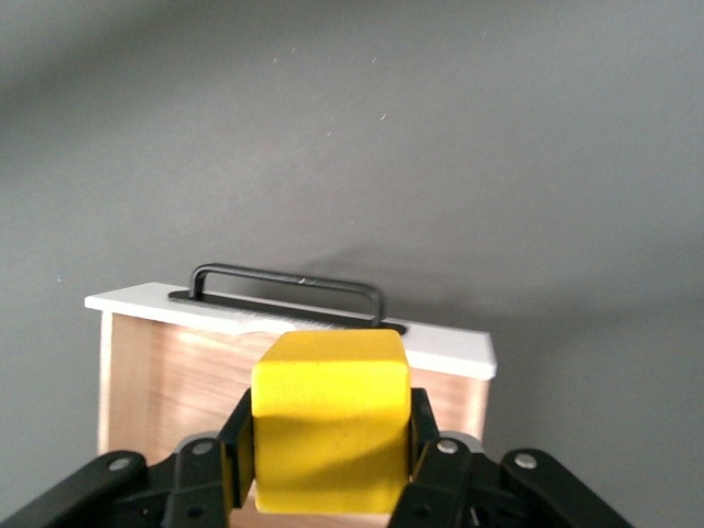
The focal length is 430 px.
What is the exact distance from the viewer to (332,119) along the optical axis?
0.44 m

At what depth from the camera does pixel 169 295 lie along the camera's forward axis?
0.35 m

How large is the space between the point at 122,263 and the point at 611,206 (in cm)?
54.4

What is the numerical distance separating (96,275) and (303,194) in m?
0.29

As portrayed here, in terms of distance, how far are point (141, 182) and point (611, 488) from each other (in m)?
0.62

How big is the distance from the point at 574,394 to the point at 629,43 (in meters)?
0.34

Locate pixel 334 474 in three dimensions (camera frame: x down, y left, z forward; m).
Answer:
(0.065, 0.006, 0.132)

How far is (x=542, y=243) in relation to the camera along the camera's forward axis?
41.9 centimetres

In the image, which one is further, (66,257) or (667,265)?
(66,257)

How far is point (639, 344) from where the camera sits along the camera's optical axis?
1.364 feet

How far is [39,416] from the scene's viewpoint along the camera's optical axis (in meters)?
0.59

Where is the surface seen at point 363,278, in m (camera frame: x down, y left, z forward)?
(0.014, -0.009, 0.461)

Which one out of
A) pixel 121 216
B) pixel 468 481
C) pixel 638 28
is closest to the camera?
pixel 468 481

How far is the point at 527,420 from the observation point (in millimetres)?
450

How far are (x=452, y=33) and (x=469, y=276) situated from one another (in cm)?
23.7

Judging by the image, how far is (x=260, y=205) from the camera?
47.0cm

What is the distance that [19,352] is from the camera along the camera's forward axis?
57.8 cm

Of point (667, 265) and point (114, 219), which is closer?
point (667, 265)

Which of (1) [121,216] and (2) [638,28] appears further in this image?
(1) [121,216]

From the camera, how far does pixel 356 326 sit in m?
0.32

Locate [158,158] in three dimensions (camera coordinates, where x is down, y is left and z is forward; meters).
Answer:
(-0.122, 0.225, 0.485)

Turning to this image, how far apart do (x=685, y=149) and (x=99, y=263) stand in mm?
642

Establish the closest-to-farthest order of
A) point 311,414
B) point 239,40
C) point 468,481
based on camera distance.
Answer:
point 468,481, point 311,414, point 239,40
